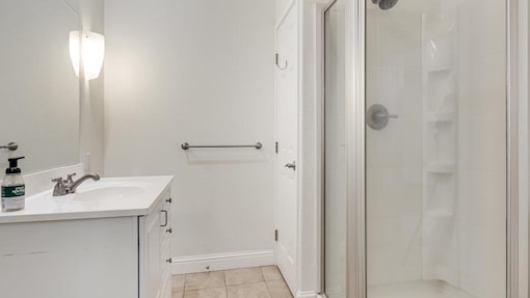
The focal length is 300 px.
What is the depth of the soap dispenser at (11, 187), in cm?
105.8
